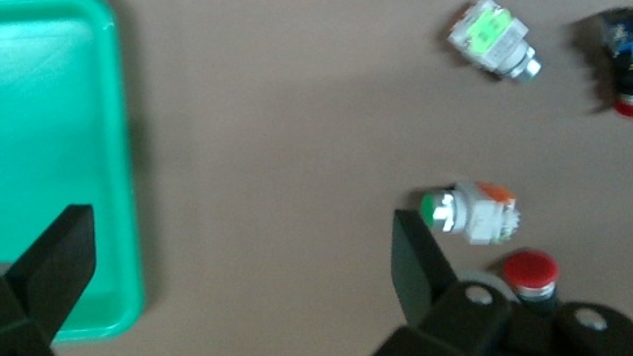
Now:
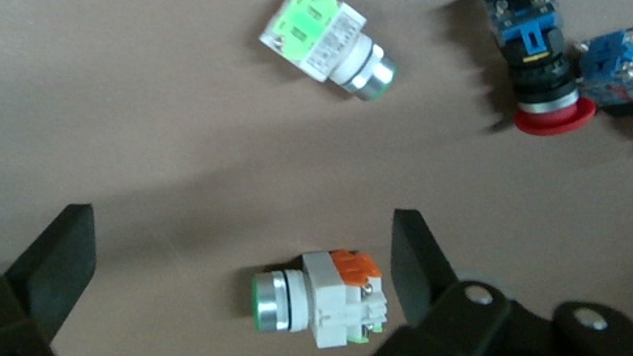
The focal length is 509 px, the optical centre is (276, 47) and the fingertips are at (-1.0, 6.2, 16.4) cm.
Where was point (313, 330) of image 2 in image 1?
[469, 229]
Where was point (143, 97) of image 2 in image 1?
[364, 69]
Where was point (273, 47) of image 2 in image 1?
[462, 43]
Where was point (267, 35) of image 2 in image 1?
[459, 35]
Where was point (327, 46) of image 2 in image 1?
[501, 45]
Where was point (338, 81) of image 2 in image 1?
[503, 71]
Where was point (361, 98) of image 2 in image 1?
[513, 82]
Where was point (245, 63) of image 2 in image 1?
[434, 51]
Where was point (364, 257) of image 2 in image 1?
[500, 187]
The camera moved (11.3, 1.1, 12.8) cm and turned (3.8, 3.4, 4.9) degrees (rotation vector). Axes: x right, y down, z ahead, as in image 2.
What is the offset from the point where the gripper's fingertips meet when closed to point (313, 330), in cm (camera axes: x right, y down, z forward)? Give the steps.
Match in image 1: (469, 229)
Lens distortion: small
With the camera's turn undone = (469, 229) rotated by (-3.8, -3.4, -4.9) degrees = (456, 247)
Parallax in x = 456 − 313 = 143 px
Pixels from centre = 456 − 276 = 180 px
Depth = (focal length × move right − pixels from centre × move ahead) ÷ parallax = (509 × 11.3 − 180 × 12.8) ÷ 143 = (5751.7 − 2304) ÷ 143 = 3447.7 ÷ 143 = 24.1 cm
Right of the camera = (x − centre x) × depth ÷ focal length = (313 − 276) × 24.1 ÷ 509 = 1.8 cm
Down from the camera = (y − centre y) × depth ÷ focal length = (330 − 47) × 24.1 ÷ 509 = 13.4 cm
From the fingertips = (right, down, depth) − fingertips = (1.8, 13.4, 24.1) − (-1.0, 6.2, 16.4) = (2.8, 7.2, 7.7) cm
Would the fingertips close on that exact spot? no
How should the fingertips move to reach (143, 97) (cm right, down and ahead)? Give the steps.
Match in image 1: (364, 69)
Lens distortion: small
With the camera's turn undone = (364, 69) rotated by (-3.8, -3.4, -4.9) degrees = (337, 96)
Parallax in x = 337 − 143 = 194 px
Pixels from centre = 337 − 276 = 61 px
Depth = (focal length × move right − pixels from centre × move ahead) ÷ parallax = (509 × 11.3 − 61 × 12.8) ÷ 194 = (5751.7 − 780.8) ÷ 194 = 4970.9 ÷ 194 = 25.6 cm
Right of the camera = (x − centre x) × depth ÷ focal length = (143 − 276) × 25.6 ÷ 509 = -6.7 cm
Down from the camera = (y − centre y) × depth ÷ focal length = (97 − 47) × 25.6 ÷ 509 = 2.5 cm
From the fingertips = (right, down, depth) − fingertips = (-6.7, 2.5, 25.6) − (-1.0, 6.2, 16.4) = (-5.7, -3.7, 9.2) cm
Would the fingertips close on that exact spot? no
